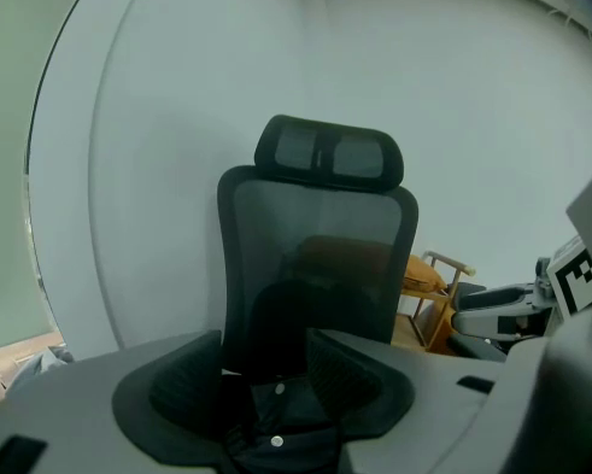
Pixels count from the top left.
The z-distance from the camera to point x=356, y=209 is 0.469 m.
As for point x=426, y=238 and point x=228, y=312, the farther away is point x=426, y=238.
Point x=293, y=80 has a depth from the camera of 0.821 m.
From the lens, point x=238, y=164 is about 0.545 m away.
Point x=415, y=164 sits 0.933 m from the camera.
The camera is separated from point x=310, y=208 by 0.450 m.
